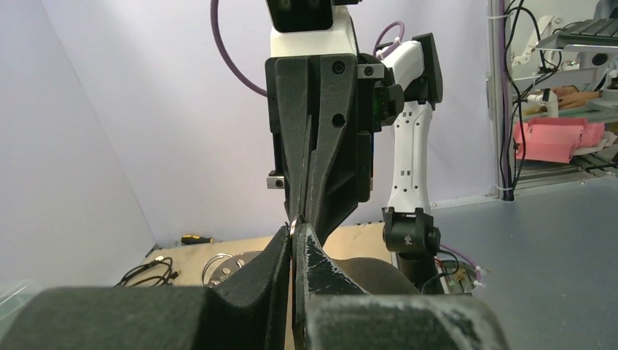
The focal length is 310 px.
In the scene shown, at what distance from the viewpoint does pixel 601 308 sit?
445mm

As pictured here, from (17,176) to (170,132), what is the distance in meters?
0.334

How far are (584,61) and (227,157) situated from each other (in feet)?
2.793

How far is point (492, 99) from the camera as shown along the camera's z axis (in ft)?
2.294

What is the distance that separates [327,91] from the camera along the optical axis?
18.6 cm

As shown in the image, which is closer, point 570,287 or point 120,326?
point 120,326

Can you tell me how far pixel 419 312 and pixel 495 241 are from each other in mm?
706

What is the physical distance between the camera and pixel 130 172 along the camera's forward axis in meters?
0.936

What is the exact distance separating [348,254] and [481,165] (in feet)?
1.310

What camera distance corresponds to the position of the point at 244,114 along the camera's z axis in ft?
2.665

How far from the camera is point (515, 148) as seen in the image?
28.81 inches

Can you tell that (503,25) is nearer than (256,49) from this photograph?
Yes

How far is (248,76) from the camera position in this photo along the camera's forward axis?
30.23 inches

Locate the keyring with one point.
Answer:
[229, 264]

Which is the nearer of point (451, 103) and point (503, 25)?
point (503, 25)

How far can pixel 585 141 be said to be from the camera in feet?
2.886

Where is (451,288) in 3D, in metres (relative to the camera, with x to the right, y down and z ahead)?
(0.240, 0.192, 0.542)

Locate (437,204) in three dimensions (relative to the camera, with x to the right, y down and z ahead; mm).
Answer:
(321, 69, 811)
